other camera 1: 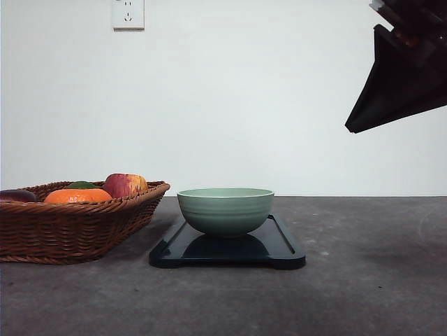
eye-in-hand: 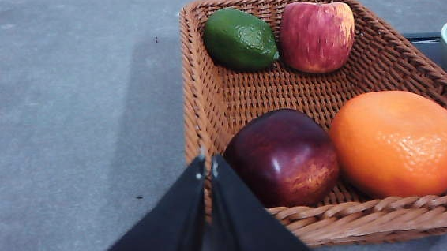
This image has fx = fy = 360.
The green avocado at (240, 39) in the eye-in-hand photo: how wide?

2.3 inches.

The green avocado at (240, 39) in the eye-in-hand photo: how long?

3.3 inches.

